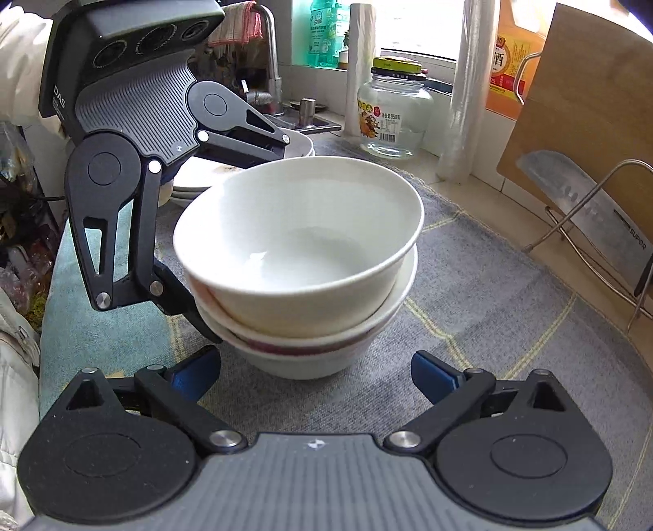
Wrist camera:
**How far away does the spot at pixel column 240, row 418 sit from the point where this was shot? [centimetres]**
14.8 cm

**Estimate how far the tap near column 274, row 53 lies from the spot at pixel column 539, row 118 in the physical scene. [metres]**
0.567 m

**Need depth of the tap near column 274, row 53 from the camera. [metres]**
0.537 m

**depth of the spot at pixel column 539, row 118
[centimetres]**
21.9 cm

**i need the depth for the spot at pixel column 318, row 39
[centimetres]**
60.2 cm

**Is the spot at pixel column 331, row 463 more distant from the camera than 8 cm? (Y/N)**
N

